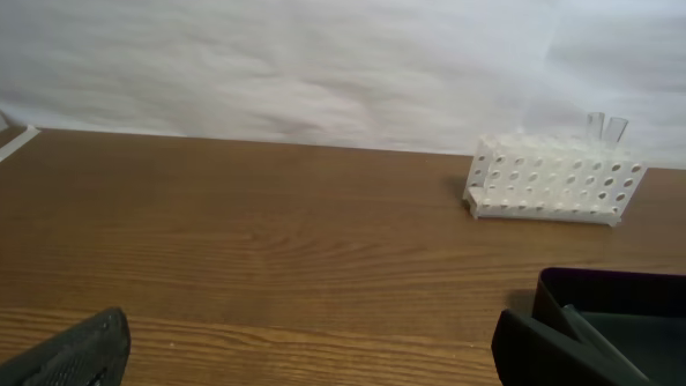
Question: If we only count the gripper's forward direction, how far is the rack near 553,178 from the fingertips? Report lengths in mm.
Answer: 345 mm

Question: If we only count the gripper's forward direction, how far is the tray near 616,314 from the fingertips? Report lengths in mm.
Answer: 194 mm

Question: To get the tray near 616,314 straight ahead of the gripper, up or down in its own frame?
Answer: down

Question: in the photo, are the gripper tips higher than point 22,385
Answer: yes

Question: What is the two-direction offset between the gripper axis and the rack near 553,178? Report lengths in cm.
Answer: right: 26.6 cm and down: 10.5 cm

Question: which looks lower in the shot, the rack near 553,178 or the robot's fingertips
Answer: the robot's fingertips

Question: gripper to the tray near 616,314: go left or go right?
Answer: right

